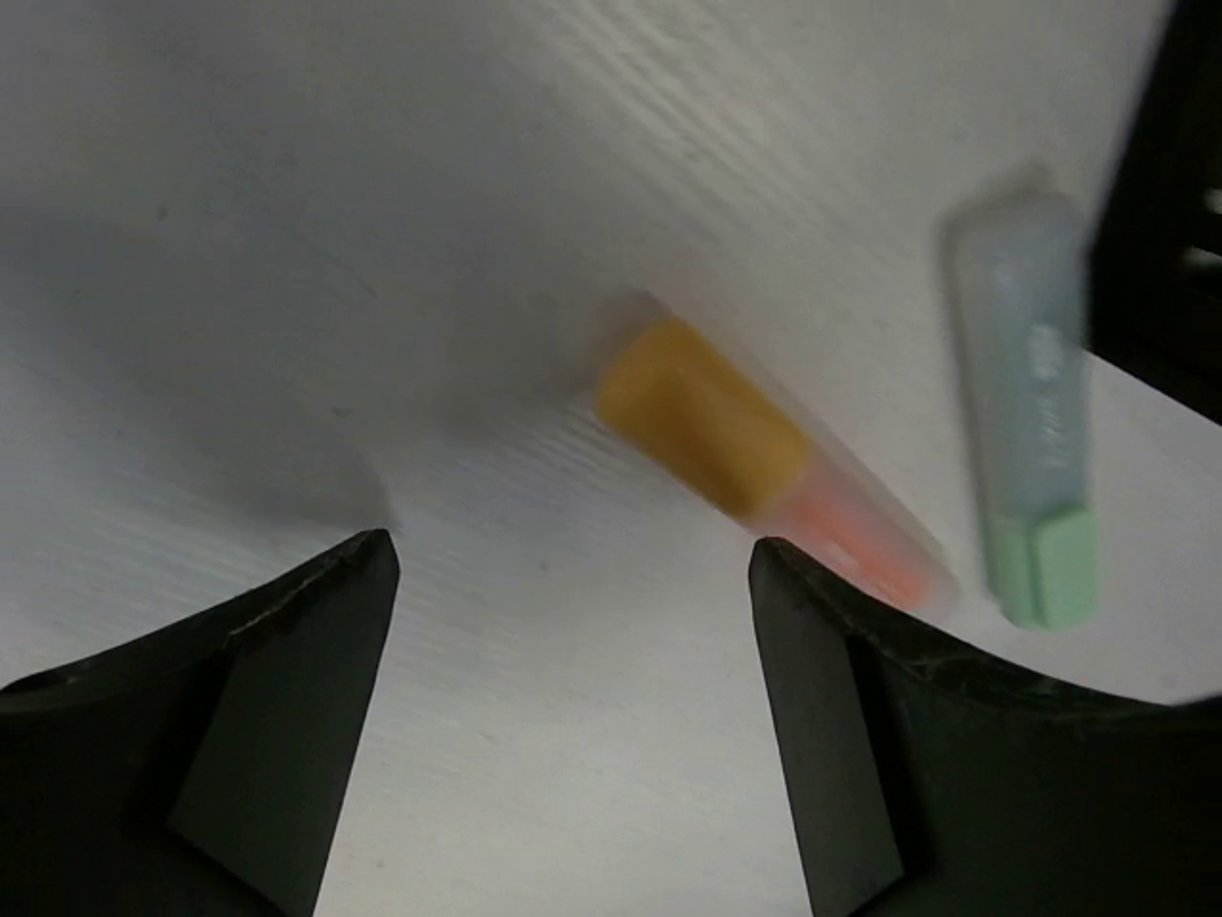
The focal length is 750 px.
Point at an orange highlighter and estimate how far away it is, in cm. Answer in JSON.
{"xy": [676, 400], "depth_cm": 13.3}
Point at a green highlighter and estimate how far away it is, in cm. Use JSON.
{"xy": [1016, 253], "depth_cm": 13.9}
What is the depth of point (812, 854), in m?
0.11
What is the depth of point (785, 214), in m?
0.14
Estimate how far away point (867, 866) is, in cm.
8.5
